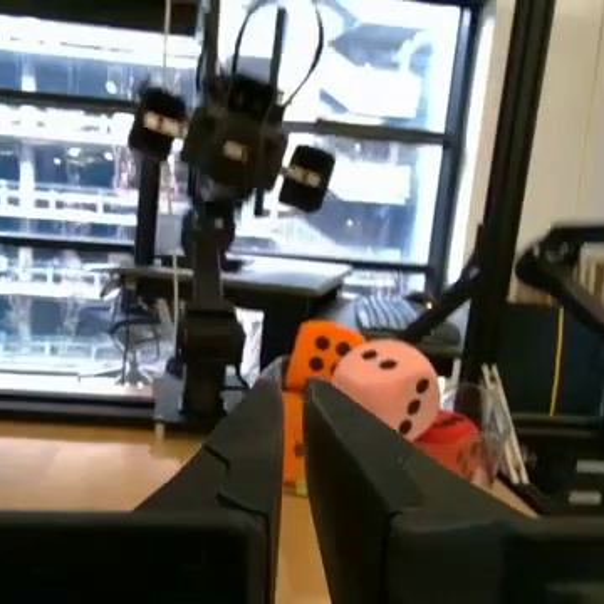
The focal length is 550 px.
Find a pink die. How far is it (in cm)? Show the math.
Location: (386, 376)
Opposite edges: (352, 350), (436, 413)
Size in pixels = √((436 − 352)² + (413 − 350)²) = 105 px
Actual size ≈ 10.2 cm
Depth = focal length × actual size ÷ size in pixels = 550 × 10.2 ÷ 105 = 53.4 cm
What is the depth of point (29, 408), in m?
0.727
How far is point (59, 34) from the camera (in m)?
2.868
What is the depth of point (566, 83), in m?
2.090
